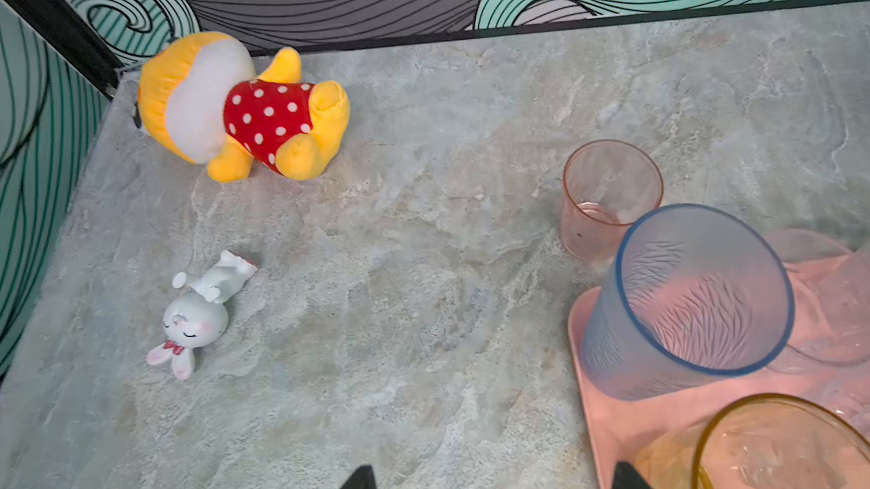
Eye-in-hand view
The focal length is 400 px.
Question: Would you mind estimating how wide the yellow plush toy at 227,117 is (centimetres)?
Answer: Looks like 11.0 cm.

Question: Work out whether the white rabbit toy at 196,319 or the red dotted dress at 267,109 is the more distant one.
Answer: The red dotted dress is deeper.

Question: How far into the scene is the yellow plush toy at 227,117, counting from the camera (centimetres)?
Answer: About 35.7 cm.

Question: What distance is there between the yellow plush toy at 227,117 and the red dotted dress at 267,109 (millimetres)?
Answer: It's about 39 mm.

